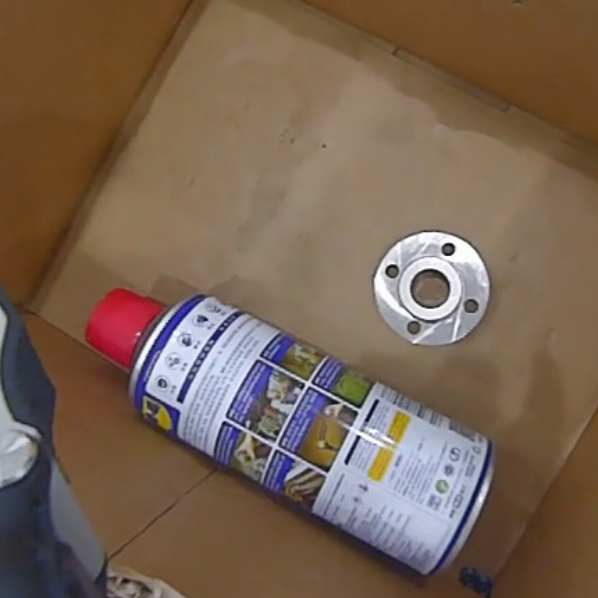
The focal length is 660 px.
What gripper opening do I need for the round metal flange located at column 429, row 281?
[A] 5.8 centimetres [B] 12.3 centimetres [C] 2.7 centimetres
Answer: A
Depth comparison between the round metal flange located at column 429, row 281 and the spray can: which is farther?
[A] the spray can [B] the round metal flange
Answer: B
Compute the real length of the spray can.
[A] 6.0 centimetres [B] 13.1 centimetres [C] 8.9 centimetres [D] 19.4 centimetres
Answer: D
Measure the width of the spray can from the image.
[A] 6.3 centimetres [B] 10.7 centimetres [C] 3.7 centimetres
Answer: A
